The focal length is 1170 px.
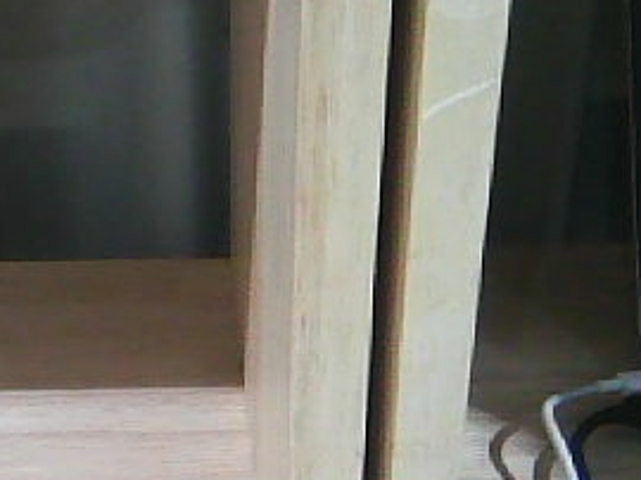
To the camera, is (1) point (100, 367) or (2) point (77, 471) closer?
(2) point (77, 471)

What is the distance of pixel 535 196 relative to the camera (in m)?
0.627

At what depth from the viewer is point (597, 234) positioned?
64.8 centimetres

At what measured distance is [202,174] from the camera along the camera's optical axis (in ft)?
2.109

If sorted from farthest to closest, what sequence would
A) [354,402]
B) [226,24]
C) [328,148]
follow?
[226,24] → [354,402] → [328,148]

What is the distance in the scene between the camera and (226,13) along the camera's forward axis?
604 millimetres

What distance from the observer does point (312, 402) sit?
0.270 meters

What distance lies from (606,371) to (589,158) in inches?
6.16

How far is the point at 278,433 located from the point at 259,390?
76mm

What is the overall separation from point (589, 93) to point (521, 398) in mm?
196

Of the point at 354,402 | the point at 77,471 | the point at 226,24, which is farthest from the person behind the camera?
the point at 226,24

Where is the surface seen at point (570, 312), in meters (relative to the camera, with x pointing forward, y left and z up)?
(0.546, -0.110, -0.033)

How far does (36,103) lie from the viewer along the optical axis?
61.8 cm

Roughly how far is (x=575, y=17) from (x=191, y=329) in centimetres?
24.6

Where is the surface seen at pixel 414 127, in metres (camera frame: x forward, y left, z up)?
(0.253, -0.019, 0.023)

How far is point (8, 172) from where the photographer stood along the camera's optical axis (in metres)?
0.630

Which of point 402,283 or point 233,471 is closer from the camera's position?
point 402,283

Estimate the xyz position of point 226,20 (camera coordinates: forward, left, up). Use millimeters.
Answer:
(605, 48, 111)

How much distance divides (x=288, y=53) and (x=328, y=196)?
37 millimetres

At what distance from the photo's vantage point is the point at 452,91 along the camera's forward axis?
25.1cm

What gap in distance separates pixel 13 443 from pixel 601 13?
0.359 meters

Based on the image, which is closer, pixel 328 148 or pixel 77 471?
pixel 328 148

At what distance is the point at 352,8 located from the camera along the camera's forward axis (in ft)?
0.779
